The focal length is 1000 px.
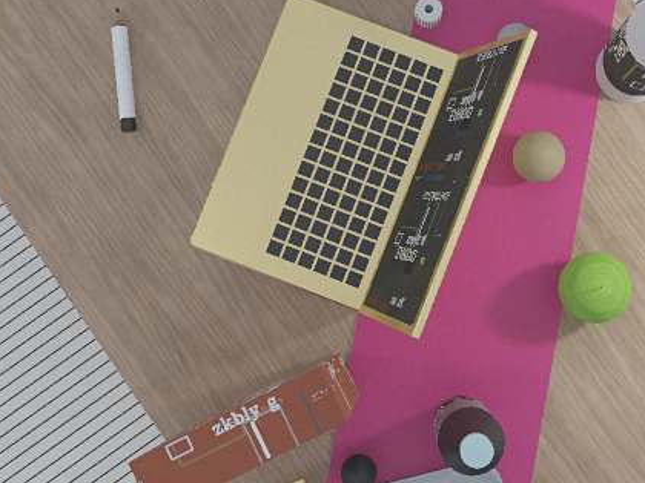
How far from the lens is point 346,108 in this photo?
112.5 cm

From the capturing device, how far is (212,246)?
1.127 m

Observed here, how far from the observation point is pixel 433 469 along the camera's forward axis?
1.105 m

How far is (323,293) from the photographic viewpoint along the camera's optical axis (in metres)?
1.114

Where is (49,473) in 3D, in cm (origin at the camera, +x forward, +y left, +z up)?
(177.5, 47.4, -40.4)

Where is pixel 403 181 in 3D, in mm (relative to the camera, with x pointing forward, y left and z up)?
(1116, -90, 67)

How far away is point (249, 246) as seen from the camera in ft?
3.687

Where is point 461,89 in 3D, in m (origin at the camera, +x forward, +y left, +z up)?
(1.062, -0.148, 0.162)

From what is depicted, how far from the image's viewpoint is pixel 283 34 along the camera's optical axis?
44.74 inches

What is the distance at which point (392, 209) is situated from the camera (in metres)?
1.115

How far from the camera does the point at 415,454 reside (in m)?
1.107

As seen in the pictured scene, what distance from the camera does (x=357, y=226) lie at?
111.5cm
